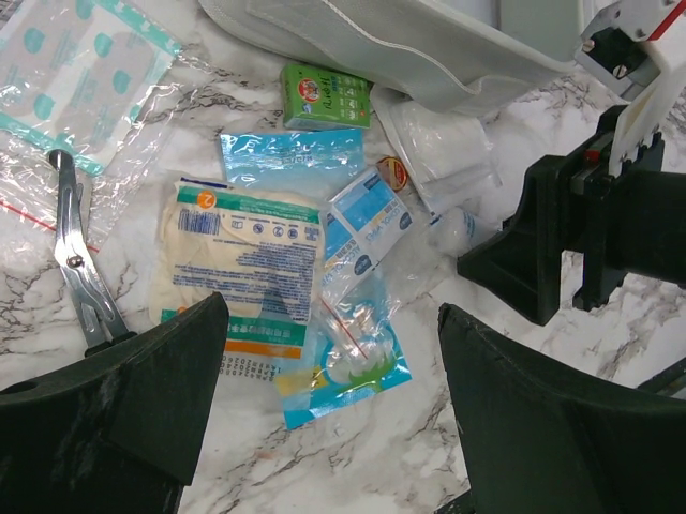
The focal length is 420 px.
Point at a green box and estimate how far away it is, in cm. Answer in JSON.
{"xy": [323, 99], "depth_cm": 26.4}
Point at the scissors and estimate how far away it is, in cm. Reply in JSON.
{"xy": [99, 315], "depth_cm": 21.2}
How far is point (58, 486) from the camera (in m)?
0.07
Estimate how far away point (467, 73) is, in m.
0.26
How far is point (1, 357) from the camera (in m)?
0.19
